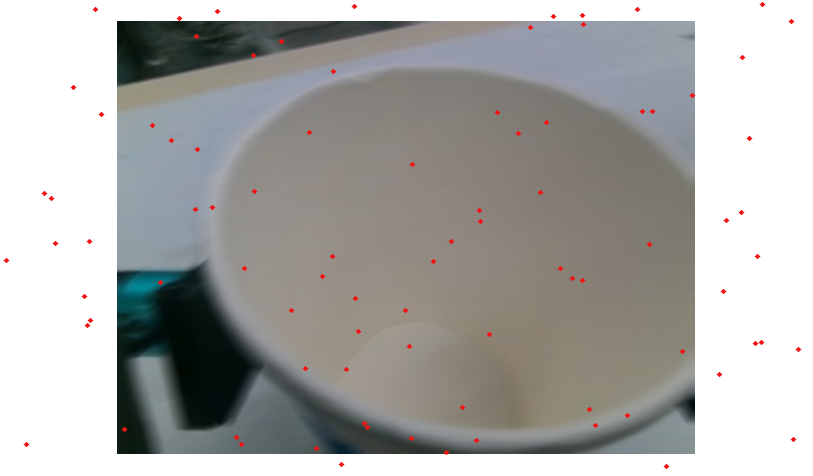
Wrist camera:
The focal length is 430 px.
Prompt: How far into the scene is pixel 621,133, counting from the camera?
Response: 3.2 inches.

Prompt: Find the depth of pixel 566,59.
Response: 11.4 inches.

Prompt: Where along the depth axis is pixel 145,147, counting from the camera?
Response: 8.9 inches.

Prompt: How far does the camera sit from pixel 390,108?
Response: 3.6 inches.

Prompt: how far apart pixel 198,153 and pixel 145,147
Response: 1.2 inches.

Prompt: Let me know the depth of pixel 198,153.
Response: 8.8 inches.

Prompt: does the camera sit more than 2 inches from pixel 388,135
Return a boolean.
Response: True

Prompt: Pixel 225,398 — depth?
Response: 3.1 inches.

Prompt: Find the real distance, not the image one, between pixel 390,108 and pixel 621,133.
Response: 1.9 inches.

